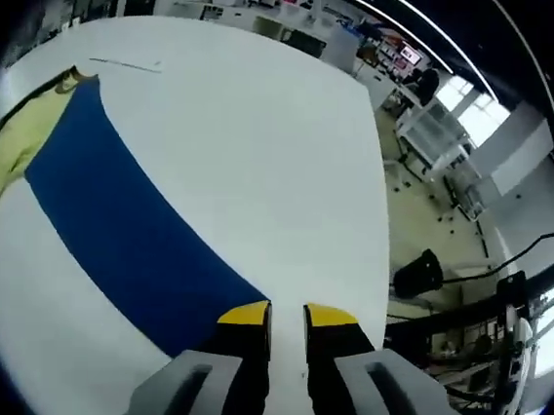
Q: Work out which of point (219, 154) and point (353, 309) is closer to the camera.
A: Point (353, 309).
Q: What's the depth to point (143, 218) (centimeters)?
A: Approximately 14.8 centimetres.
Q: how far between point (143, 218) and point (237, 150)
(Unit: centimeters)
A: Approximately 13.1 centimetres.
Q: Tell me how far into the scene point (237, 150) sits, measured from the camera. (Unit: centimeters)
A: Approximately 23.3 centimetres.
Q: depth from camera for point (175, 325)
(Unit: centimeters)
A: Approximately 11.6 centimetres.
